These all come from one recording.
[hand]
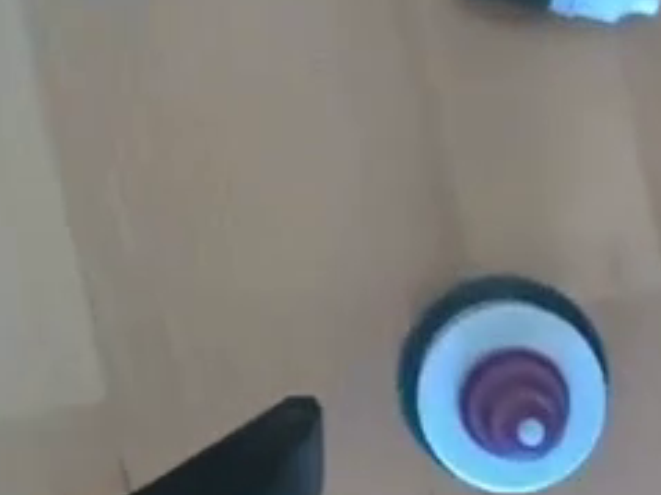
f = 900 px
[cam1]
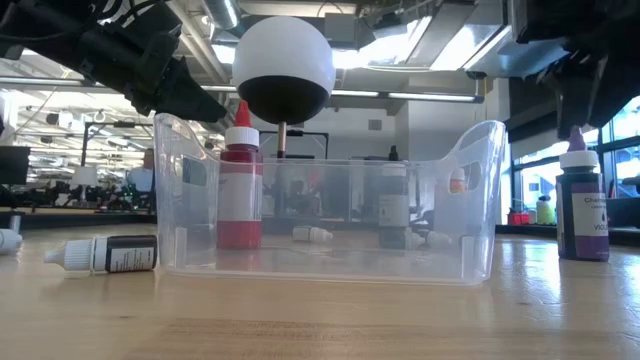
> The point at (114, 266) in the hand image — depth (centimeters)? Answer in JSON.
{"estimate_cm": 23.2}
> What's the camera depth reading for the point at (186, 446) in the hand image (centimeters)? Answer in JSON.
{"estimate_cm": 22.8}
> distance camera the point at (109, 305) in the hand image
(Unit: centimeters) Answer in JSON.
{"estimate_cm": 23.2}
